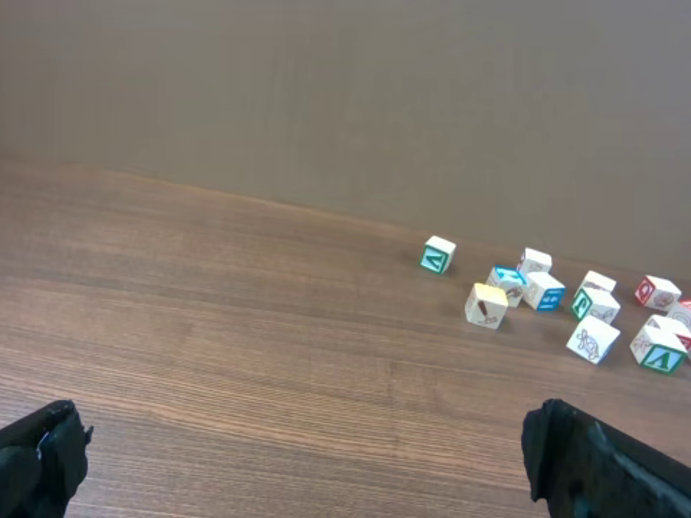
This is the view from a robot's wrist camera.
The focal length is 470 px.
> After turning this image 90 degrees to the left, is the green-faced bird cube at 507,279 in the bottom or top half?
Top
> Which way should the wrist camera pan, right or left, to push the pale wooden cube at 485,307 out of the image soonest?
Left
